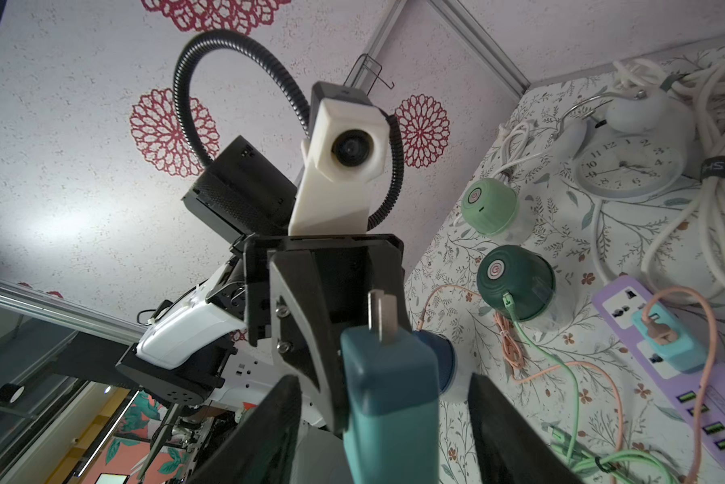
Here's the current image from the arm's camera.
[request] In this picture, the teal charger plug at (685, 352) is left of the gripper or right?
[reply] right
[request] With 14cm more along my pointing direction, would I still be short of the white alarm clock at (626, 157)? (Y/N)
[reply] Y
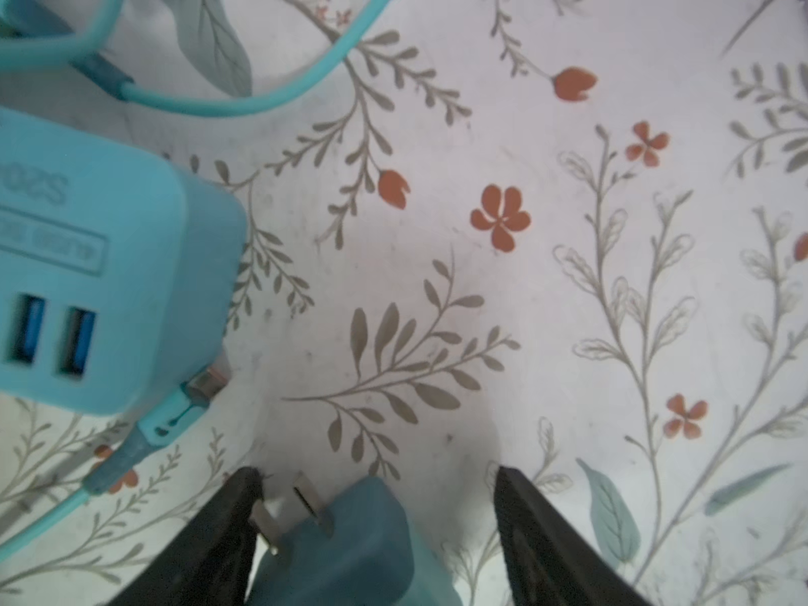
[request] In this picture, the teal plug adapter at (71, 249) is left of the gripper or right?
[reply] left
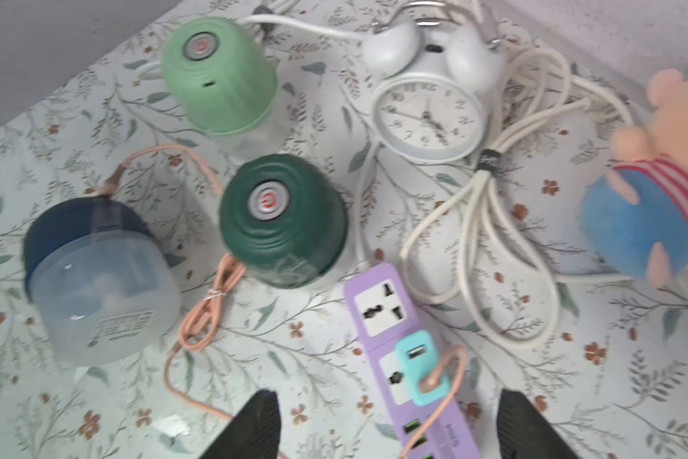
[request] In this picture, the dark green grinder at (282, 212) is left of the gripper or right?
[reply] left
